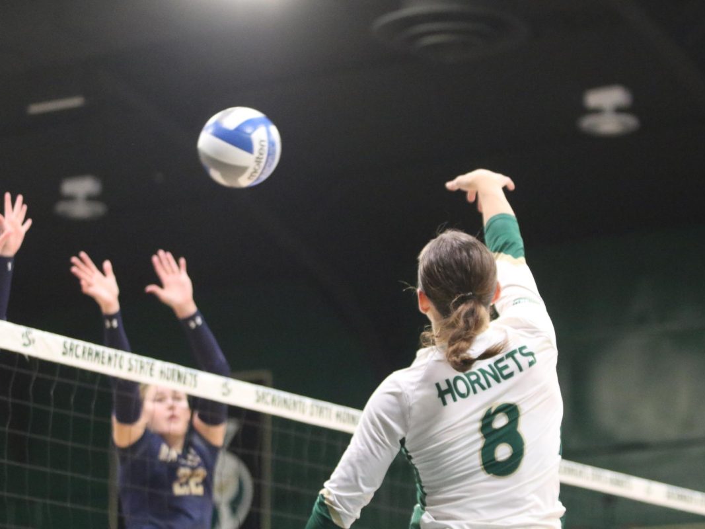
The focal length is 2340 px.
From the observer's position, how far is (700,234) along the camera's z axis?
24.6 metres

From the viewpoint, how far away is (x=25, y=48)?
60.7ft

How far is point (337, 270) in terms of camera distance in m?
26.6

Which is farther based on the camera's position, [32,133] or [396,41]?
[32,133]

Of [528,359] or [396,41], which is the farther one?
[396,41]

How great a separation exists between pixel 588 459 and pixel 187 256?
5727mm

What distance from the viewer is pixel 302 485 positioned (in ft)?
86.5

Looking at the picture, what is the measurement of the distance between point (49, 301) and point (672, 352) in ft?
32.1

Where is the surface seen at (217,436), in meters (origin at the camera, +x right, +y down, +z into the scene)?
(-0.75, 0.95, 13.00)

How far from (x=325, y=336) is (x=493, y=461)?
23.0m

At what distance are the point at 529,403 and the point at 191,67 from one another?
594 inches

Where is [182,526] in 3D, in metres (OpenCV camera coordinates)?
(-0.91, 1.40, 12.53)

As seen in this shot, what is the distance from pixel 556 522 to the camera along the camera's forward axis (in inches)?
211

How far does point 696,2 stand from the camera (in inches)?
715

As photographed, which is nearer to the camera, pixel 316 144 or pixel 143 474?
pixel 143 474

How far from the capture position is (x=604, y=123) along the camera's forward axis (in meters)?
21.5

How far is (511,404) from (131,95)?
15491 millimetres

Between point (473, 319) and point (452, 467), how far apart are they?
0.34 metres

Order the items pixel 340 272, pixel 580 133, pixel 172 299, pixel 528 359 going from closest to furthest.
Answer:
pixel 528 359 < pixel 172 299 < pixel 580 133 < pixel 340 272

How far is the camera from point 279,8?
60.2 ft

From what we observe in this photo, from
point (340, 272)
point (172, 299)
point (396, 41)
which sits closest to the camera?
point (172, 299)

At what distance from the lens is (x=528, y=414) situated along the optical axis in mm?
5409

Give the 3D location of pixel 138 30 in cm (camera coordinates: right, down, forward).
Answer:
(-170, -186, 1859)
